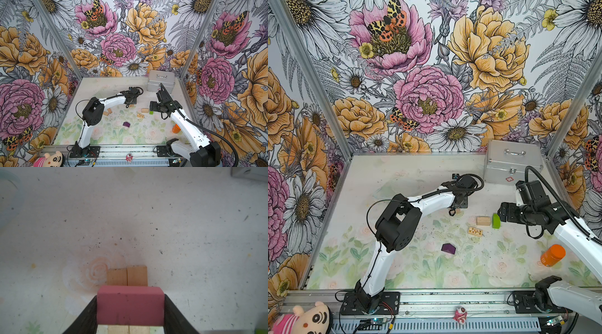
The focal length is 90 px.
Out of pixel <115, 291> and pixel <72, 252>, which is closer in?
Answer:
pixel <115, 291>
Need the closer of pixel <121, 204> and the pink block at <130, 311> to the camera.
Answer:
the pink block at <130, 311>
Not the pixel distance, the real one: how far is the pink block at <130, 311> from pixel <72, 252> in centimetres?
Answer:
10.1 cm
